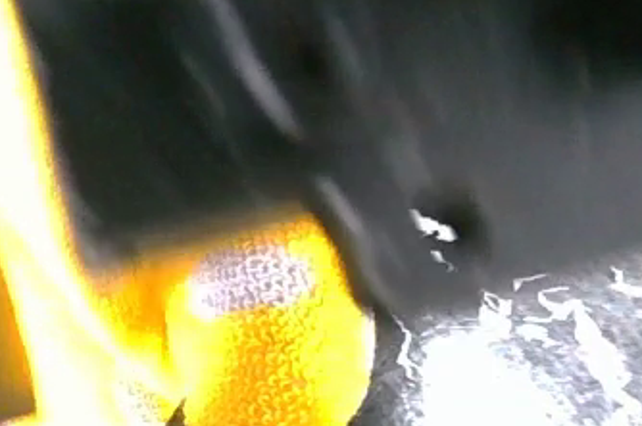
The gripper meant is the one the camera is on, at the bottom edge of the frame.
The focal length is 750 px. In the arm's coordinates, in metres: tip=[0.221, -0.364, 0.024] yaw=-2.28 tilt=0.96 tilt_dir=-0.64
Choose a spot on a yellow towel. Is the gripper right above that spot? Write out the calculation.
Yellow towel: at (241, 329)
Where the gripper would land: (262, 418)
Offset right in the image ~ 0.002 m
Offset up in the image ~ 0.014 m
Image right, in the arm's axes = (cos(yaw), sin(yaw)) = (cos(-2.28), sin(-2.28)) = (-0.651, -0.759)
Image up, in the arm's axes = (-sin(yaw), cos(yaw)) = (0.759, -0.651)
Move = offset right * image right + offset up * image up = 0.002 * (-0.651, -0.759) + 0.014 * (0.759, -0.651) = (0.009, -0.011) m
Goal = tip + move = (0.221, -0.364) + (0.009, -0.011) = (0.230, -0.375) m
Length of the move = sqrt(0.009**2 + (-0.011)**2) = 0.014 m
Lined up (within 0.02 m)? 0.014 < 0.02, so yes
